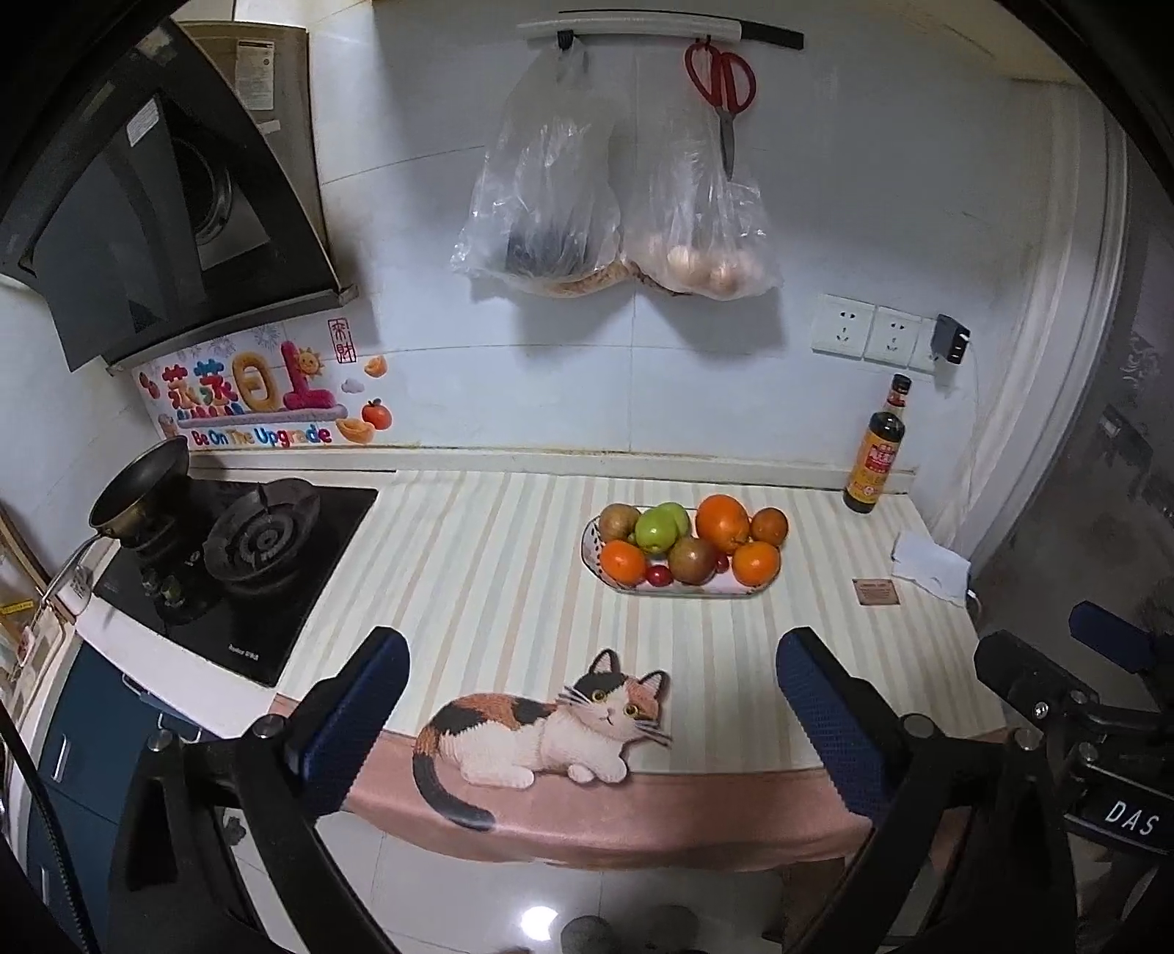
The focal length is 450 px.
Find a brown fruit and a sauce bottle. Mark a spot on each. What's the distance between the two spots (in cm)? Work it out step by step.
Brown fruit: at (690, 558), depth ≈ 53.9 cm
Sauce bottle: at (886, 428), depth ≈ 57.4 cm
Difference across the image ≈ 37.4 cm
Depth difference = 57.4 − 53.9 = 3.5 cm
Straight-line distance = √(difference across the image² + depth difference²) = √(37.4² + 3.5²) = 37.6 cm
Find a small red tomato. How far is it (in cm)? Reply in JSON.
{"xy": [376, 415], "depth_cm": 72.3}
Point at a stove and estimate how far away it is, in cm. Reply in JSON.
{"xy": [234, 564], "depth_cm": 56.7}
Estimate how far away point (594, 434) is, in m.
0.717
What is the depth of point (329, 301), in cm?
48.9
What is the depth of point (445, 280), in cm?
55.6
